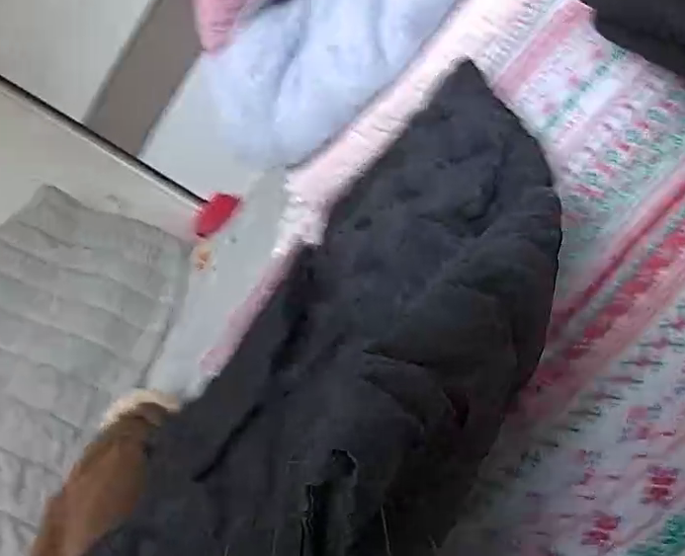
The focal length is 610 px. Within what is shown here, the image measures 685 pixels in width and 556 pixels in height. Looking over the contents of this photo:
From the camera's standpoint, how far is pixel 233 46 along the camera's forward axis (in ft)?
2.654

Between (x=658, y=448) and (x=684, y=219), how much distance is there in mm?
111

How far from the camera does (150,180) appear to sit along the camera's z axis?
258.3 cm

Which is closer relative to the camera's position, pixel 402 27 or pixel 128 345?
pixel 402 27

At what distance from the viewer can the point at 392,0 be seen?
0.624m

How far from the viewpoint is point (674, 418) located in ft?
0.646

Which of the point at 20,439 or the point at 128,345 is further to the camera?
the point at 128,345

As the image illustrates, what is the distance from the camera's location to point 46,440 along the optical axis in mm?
1145

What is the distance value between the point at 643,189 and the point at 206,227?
85.06 inches

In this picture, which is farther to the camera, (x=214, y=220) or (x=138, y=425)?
(x=214, y=220)

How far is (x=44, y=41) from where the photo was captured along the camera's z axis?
2.343 metres

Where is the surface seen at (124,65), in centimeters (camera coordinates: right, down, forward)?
(-92.9, -92.5, 240.8)

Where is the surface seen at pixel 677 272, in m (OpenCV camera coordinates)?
(0.144, -0.005, 0.236)

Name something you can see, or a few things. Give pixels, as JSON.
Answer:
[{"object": "jacket", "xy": [391, 340]}]

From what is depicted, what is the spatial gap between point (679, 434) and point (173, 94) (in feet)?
8.442

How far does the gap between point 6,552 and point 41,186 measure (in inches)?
60.27

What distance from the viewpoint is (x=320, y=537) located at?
0.314ft

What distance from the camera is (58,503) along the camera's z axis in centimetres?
94.0
